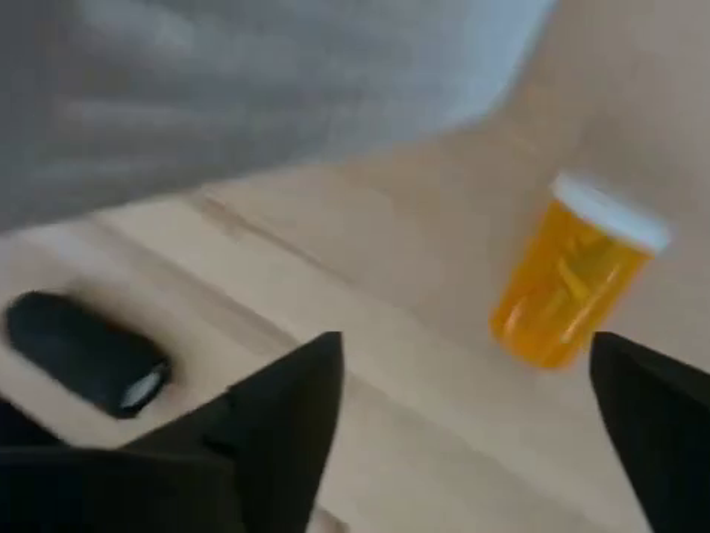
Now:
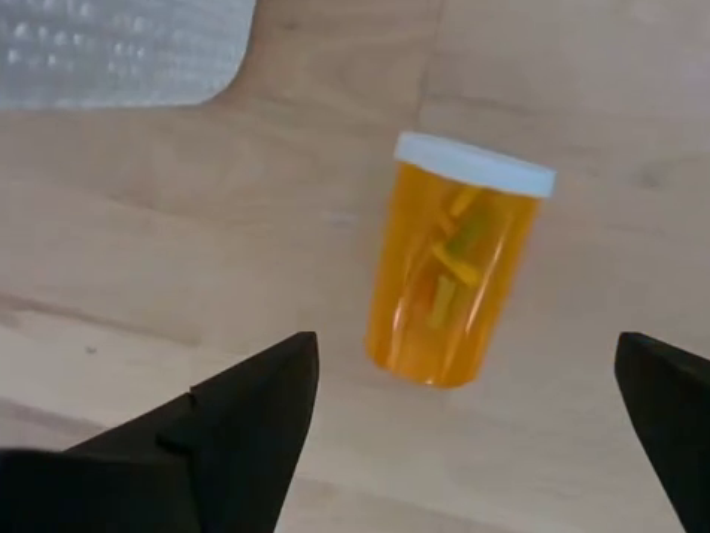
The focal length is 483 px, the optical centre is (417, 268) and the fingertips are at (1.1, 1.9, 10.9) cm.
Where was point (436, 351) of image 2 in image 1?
[539, 340]
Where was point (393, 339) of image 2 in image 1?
[508, 323]
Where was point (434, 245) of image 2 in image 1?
[561, 263]
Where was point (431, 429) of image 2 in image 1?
[519, 395]
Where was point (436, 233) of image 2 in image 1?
[565, 254]
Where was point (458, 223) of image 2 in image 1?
[582, 251]
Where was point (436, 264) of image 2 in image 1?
[557, 276]
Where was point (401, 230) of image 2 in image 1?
[543, 245]
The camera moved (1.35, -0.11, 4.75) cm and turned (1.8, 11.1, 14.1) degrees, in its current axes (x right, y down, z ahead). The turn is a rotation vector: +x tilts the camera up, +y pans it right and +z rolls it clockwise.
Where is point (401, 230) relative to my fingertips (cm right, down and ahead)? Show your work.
In image 1: (543, 245)
Lens distortion: small
Corrected for the turn = (543, 245) rotated by (-1.8, -11.1, -14.1) degrees = (440, 243)
Shift in x = 440 − 401 = 39 px
Pixels from centre = 440 − 417 = 23 px
Depth = (focal length × move right − pixels from centre × move ahead) / shift = (483 × 1.35 − 23 × 4.75) / 39 = (652.05 − 109.25) / 39 = 542.8 / 39 = 13.9 cm
Right of the camera = (x − centre x) × depth / focal length = (401 − 417) × 13.9 / 483 = -0.5 cm
Down from the camera = (y − centre y) × depth / focal length = (230 − 268) × 13.9 / 483 = -1.1 cm
From the fingertips = (right, down, depth) − fingertips = (-0.5, -1.1, 13.9) − (1.1, 1.9, 10.9) = (-1.6, -3.0, 3.0) cm
Between the fingers? no
